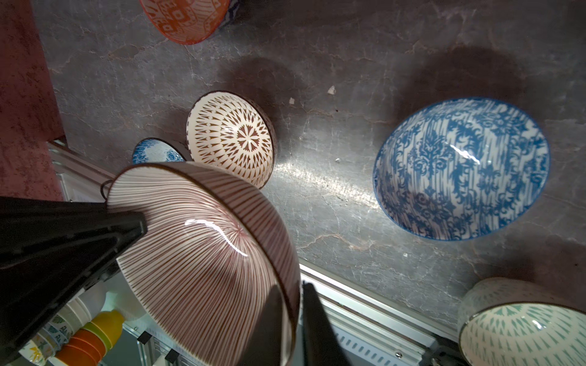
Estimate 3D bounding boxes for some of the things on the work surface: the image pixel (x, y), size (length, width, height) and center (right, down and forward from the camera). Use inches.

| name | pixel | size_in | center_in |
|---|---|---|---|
| blue floral bowl | [462, 169] | [4.5, 4.4, 2.1] | [5.6, -0.5, 7.8] |

